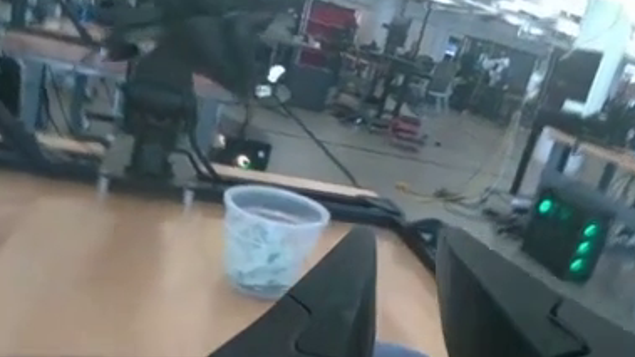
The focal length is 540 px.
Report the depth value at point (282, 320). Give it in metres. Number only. 0.07
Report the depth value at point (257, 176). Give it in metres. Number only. 0.84
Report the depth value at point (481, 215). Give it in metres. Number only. 3.90
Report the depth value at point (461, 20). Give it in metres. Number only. 4.99
